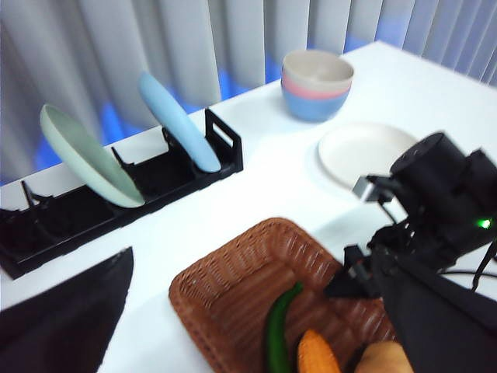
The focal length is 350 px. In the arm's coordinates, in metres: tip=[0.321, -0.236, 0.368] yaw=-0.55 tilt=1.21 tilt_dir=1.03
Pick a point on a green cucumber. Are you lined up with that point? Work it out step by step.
Green cucumber: at (279, 331)
Where the gripper would land if lowered straight down: below the picture
Offset right in the picture ≈ 0.023 m
Offset up in the picture ≈ 0.120 m
Picture right, in the arm's axes = (cos(yaw), sin(yaw)) = (cos(-0.55), sin(-0.55)) = (0.853, -0.523)
Picture up, in the arm's axes = (-sin(yaw), cos(yaw)) = (0.523, 0.853)
Move = offset right · picture right + offset up · picture up = 0.023 · (0.853, -0.523) + 0.120 · (0.523, 0.853) = (0.082, 0.090) m
New position = tip + move = (0.321, -0.236) + (0.082, 0.090) = (0.403, -0.146) m
Distance to move = √(0.082² + 0.090²) = 0.122 m
Lined up (within 0.02 m)? 0.122 ≥ 0.02, so no
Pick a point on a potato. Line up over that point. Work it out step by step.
Potato: at (384, 359)
Where the gripper would land if lowered straight down: below the picture
Offset right in the picture ≈ 0.125 m
Offset up in the picture ≈ 0.070 m
Picture right, in the arm's axes = (cos(yaw), sin(yaw)) = (cos(-0.55), sin(-0.55)) = (0.853, -0.523)
Picture up, in the arm's axes = (-sin(yaw), cos(yaw)) = (0.523, 0.853)
Move = offset right · picture right + offset up · picture up = 0.125 · (0.853, -0.523) + 0.070 · (0.523, 0.853) = (0.143, -0.006) m
New position = tip + move = (0.321, -0.236) + (0.143, -0.006) = (0.464, -0.242) m
Distance to move = √(0.143² + (-0.006)²) = 0.143 m
Lined up before the move (within 0.02 m)? 0.143 ≥ 0.02, so no
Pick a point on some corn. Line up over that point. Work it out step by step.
Corn: at (318, 353)
Where the gripper would land if lowered straight down: below the picture
Offset right in the picture ≈ 0.063 m
Offset up in the picture ≈ 0.088 m
Picture right, in the arm's axes = (cos(yaw), sin(yaw)) = (cos(-0.55), sin(-0.55)) = (0.853, -0.523)
Picture up, in the arm's axes = (-sin(yaw), cos(yaw)) = (0.523, 0.853)
Move = offset right · picture right + offset up · picture up = 0.063 · (0.853, -0.523) + 0.088 · (0.523, 0.853) = (0.100, 0.042) m
New position = tip + move = (0.321, -0.236) + (0.100, 0.042) = (0.421, -0.194) m
Distance to move = √(0.100² + 0.042²) = 0.108 m
Lined up before the move (within 0.02 m)? 0.108 ≥ 0.02, so no
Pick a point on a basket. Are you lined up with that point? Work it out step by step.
Basket: at (225, 294)
Where the gripper would land if lowered straight down: below the picture
Offset right in the picture ≈ -0.046 m
Offset up in the picture ≈ 0.182 m
Picture right, in the arm's axes = (cos(yaw), sin(yaw)) = (cos(-0.55), sin(-0.55)) = (0.853, -0.523)
Picture up, in the arm's axes = (-sin(yaw), cos(yaw)) = (0.523, 0.853)
Move = offset right · picture right + offset up · picture up = -0.046 · (0.853, -0.523) + 0.182 · (0.523, 0.853) = (0.056, 0.179) m
New position = tip + move = (0.321, -0.236) + (0.056, 0.179) = (0.377, -0.057) m
Distance to move = √(0.056² + 0.179²) = 0.188 m
Lined up (within 0.02 m)? 0.188 ≥ 0.02, so no
